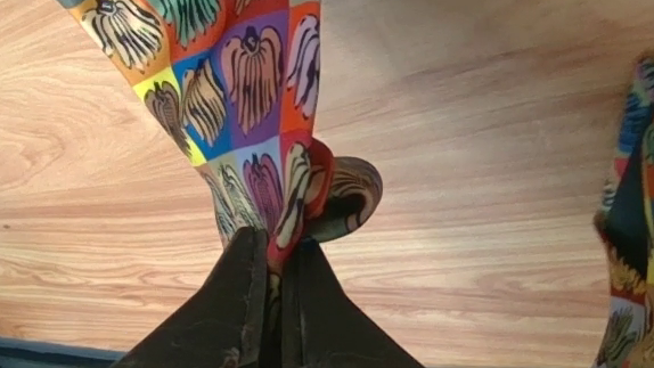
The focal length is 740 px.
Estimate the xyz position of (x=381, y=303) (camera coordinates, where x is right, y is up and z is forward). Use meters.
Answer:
(0.020, -0.046, 0.290)

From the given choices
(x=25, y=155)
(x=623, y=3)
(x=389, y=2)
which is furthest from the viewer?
(x=25, y=155)

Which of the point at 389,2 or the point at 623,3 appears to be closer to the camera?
the point at 623,3

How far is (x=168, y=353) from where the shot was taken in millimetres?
83

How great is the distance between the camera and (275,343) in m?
0.09

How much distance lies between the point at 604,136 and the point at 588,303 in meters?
0.07

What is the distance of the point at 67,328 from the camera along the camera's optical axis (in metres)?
0.46

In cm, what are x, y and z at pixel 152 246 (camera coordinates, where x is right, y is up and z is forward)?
(-7.9, -2.8, 32.8)

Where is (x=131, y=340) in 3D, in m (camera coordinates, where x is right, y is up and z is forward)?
(-0.116, -0.092, 0.430)

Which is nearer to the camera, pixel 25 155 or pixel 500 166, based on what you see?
pixel 500 166

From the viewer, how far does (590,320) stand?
0.813 feet

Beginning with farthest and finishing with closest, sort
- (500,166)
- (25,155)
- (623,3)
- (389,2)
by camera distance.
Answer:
1. (25,155)
2. (500,166)
3. (389,2)
4. (623,3)

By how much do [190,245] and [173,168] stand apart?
0.172 ft

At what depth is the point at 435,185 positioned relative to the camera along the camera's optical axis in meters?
0.22

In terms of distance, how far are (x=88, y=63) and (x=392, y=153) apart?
0.11 m

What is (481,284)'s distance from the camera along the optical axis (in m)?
0.26

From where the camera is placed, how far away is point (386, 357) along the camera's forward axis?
0.08m

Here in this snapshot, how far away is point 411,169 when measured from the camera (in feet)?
0.73

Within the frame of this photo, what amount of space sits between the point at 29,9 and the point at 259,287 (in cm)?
16.8

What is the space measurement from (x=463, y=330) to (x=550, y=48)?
0.459 feet

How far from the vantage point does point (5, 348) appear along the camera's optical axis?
0.56 meters
